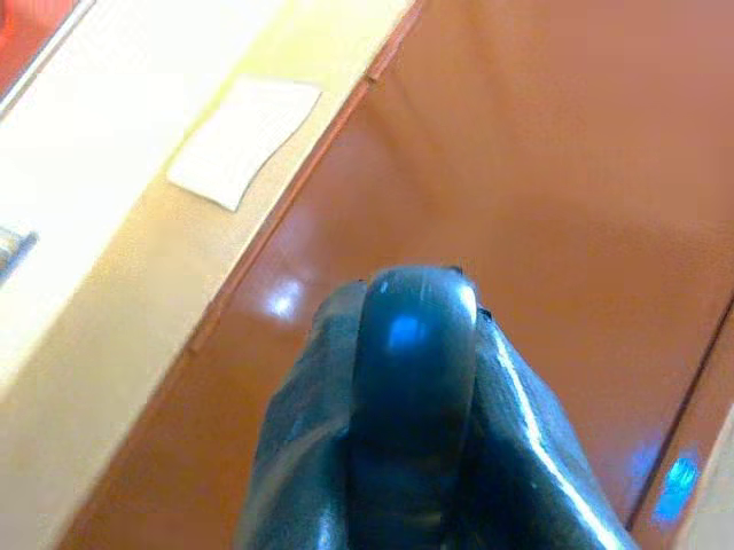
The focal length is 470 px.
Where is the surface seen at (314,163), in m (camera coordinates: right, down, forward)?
(-0.124, -0.243, 1.084)

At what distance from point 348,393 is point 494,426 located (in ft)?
0.065

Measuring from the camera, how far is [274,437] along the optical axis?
0.066m

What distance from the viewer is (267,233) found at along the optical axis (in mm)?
1055

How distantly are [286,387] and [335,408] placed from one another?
1.3cm

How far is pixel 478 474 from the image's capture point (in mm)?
60

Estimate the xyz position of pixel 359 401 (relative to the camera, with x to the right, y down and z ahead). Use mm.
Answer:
(-1, 18, 61)

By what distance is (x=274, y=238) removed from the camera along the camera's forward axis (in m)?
1.043

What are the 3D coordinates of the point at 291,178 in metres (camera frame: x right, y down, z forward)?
(-0.179, -0.209, 1.090)

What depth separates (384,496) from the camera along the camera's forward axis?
6.2cm

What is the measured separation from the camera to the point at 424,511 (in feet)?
0.204

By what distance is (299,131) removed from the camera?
46.52 inches

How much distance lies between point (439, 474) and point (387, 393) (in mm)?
13

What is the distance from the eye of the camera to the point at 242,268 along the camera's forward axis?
3.427 feet

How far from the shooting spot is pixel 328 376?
0.221 ft

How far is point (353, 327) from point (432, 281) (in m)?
0.015

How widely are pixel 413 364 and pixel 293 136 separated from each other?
119.3 centimetres
